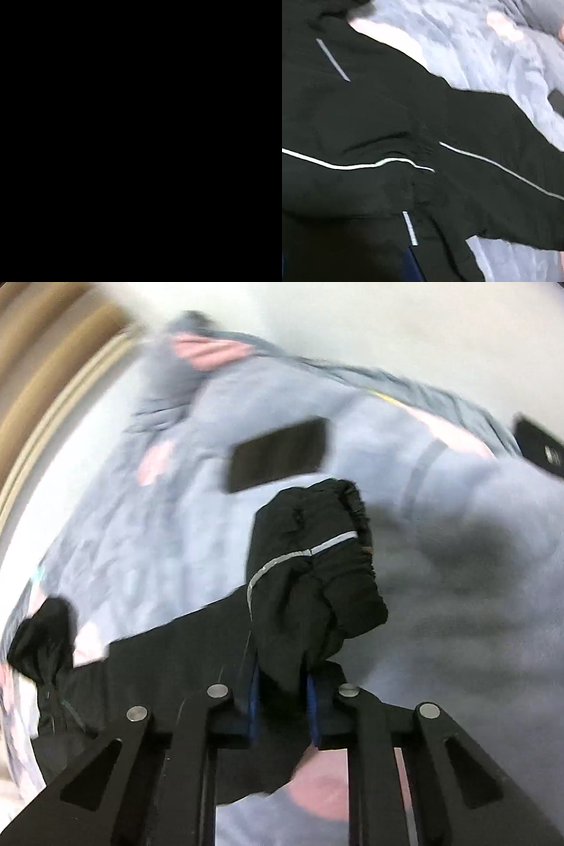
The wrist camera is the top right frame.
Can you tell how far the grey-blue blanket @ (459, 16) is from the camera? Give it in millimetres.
586 mm
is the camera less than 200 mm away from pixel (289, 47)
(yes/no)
no
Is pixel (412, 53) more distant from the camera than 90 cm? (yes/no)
no
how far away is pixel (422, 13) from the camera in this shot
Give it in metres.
0.523 m
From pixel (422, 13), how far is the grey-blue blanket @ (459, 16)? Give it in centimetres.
11.1 cm
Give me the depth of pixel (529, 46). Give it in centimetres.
66.5 cm
